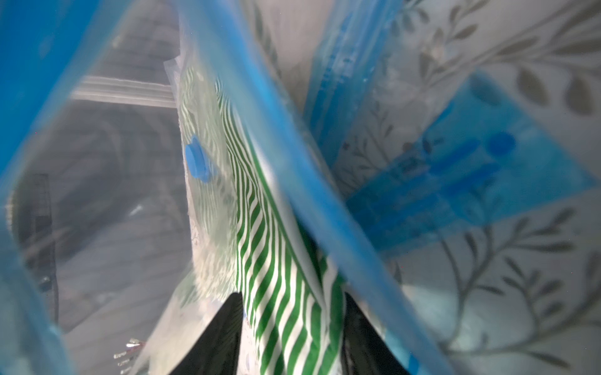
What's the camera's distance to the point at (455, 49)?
about 6.3 cm
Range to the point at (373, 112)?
about 8.7 cm
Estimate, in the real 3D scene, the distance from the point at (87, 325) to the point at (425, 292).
about 77.4 cm
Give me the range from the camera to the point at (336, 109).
about 10.4 cm
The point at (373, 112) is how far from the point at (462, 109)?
about 3.1 cm
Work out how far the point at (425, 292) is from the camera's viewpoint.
about 7.6 cm
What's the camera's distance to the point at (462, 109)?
about 6.3 cm
